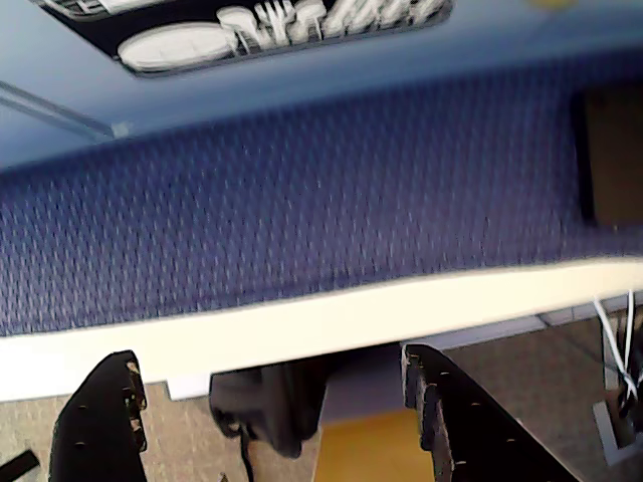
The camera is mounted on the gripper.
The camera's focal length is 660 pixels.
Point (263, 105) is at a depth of 34.1cm.
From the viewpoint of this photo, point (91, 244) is 35.4cm away.
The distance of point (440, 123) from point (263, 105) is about 9.3cm.
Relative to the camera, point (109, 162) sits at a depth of 34.7cm.
